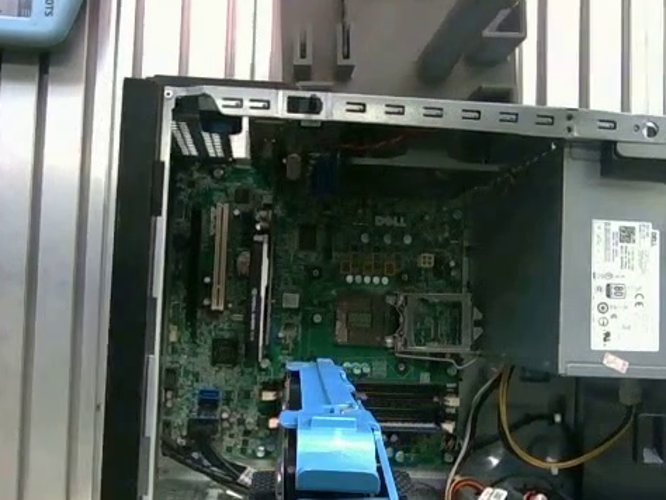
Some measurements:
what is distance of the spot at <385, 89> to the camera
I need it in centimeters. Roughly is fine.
It's 50 centimetres away.
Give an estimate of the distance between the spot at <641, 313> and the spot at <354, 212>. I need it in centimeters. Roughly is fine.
Somewhere around 22 centimetres.
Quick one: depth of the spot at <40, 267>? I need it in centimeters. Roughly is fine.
It's roughly 45 centimetres from the lens.
